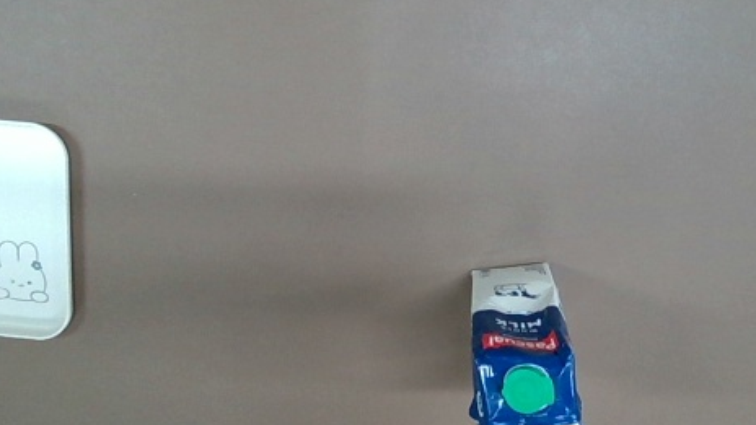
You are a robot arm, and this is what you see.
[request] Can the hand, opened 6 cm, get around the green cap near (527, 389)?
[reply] yes
